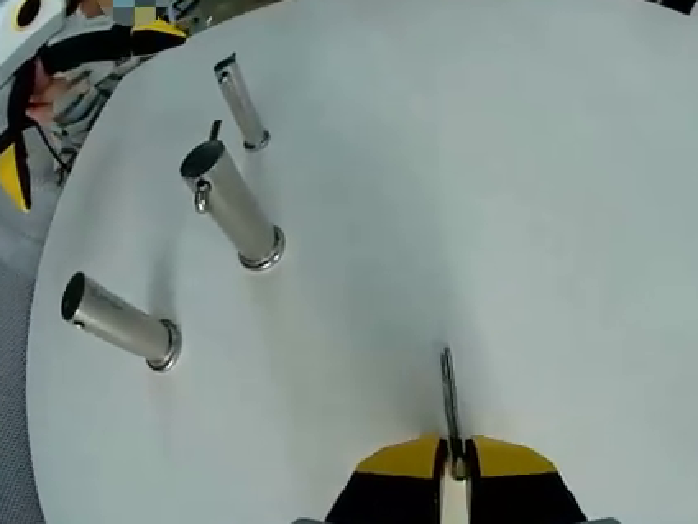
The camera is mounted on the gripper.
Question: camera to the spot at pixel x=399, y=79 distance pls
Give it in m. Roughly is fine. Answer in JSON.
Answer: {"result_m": 0.23}

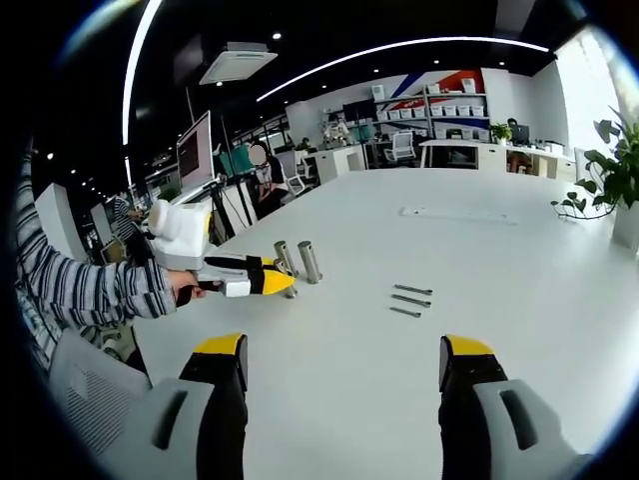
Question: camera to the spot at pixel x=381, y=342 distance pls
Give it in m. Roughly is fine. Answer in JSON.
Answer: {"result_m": 0.20}

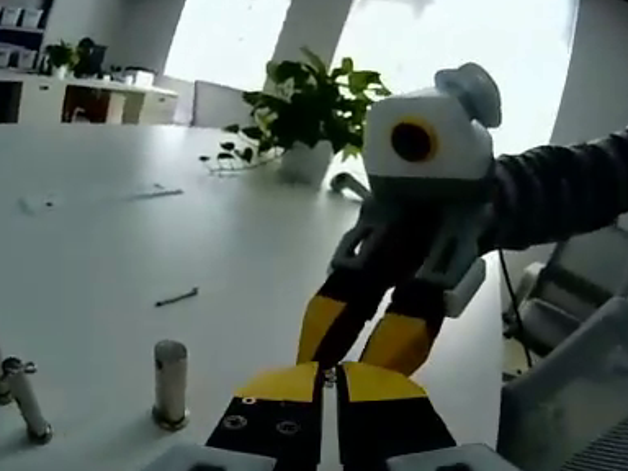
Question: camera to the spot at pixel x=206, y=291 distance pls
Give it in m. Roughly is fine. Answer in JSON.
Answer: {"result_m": 0.35}

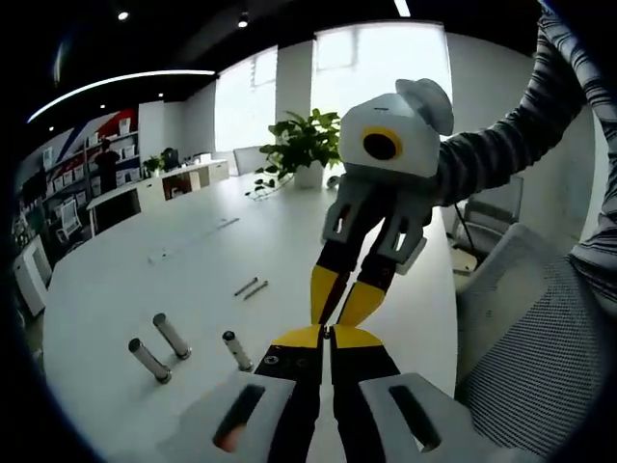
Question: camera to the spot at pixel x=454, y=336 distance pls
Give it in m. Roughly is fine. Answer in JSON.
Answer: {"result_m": 0.21}

